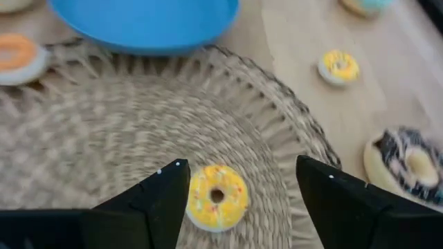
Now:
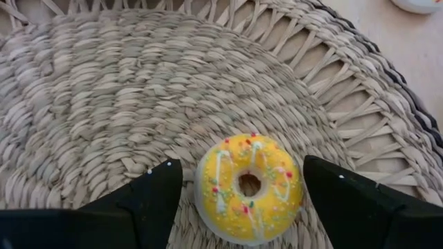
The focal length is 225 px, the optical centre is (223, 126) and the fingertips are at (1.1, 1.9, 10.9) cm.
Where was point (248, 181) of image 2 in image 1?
[216, 194]
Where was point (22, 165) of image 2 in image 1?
[73, 179]
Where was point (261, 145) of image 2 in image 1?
[225, 172]
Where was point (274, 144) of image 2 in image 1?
[232, 172]
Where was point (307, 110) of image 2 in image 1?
[258, 150]
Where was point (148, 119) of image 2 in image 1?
[155, 152]
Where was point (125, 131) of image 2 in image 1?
[140, 160]
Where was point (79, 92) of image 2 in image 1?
[110, 132]
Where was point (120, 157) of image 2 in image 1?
[136, 176]
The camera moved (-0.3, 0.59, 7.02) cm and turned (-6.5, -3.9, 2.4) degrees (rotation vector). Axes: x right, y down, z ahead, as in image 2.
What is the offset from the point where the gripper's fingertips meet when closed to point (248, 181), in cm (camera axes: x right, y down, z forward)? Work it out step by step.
Match in image 1: (216, 194)
Lens distortion: small
With the camera's turn undone = (216, 194) rotated by (6.5, 3.9, -2.4) degrees = (234, 167)
Parallax in x = 234 - 248 = -14 px
Pixels from centre = 234 - 223 = 11 px
Depth = (focal length * move right - pixels from centre * move ahead) / parallax = (225 * (-0.3) - 11 * 7.02) / (-14) = (-67.5 - 77.22) / (-14) = -144.72 / (-14) = 10.3 cm
Right of the camera = (x - centre x) * depth / focal length = (248 - 223) * 10.3 / 225 = 1.1 cm
Down from the camera = (y - centre y) * depth / focal length = (181 - 126) * 10.3 / 225 = 2.5 cm
Offset = (right, down, depth) - fingertips = (1.1, 2.5, 10.3) - (1.1, 1.9, 10.9) = (0.0, 0.6, -0.6) cm
If I closed now, would that point be between the fingertips? yes
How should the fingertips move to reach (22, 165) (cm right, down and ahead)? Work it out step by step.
Match in image 1: (73, 179)
Lens distortion: small
With the camera's turn undone = (73, 179) rotated by (6.5, 3.9, -2.4) degrees = (99, 157)
Parallax in x = 99 - 22 = 77 px
Pixels from centre = 99 - 223 = -124 px
Depth = (focal length * move right - pixels from centre * move ahead) / parallax = (225 * (-0.3) - (-124) * 7.02) / 77 = (-67.5 - (-870.48)) / 77 = 802.98 / 77 = 10.4 cm
Right of the camera = (x - centre x) * depth / focal length = (22 - 223) * 10.4 / 225 = -9.3 cm
Down from the camera = (y - centre y) * depth / focal length = (165 - 126) * 10.4 / 225 = 1.8 cm
Offset = (right, down, depth) - fingertips = (-9.3, 1.8, 10.4) - (1.1, 1.9, 10.9) = (-10.4, -0.1, -0.5) cm
If I closed now, would that point be between the fingertips? no
